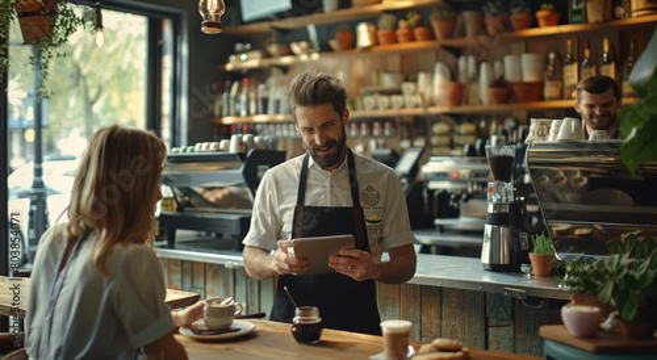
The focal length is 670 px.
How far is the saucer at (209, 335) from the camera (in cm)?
195.7
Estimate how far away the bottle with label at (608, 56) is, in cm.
457.0
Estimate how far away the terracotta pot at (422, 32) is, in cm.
523.0
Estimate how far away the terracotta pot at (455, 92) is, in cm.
509.0
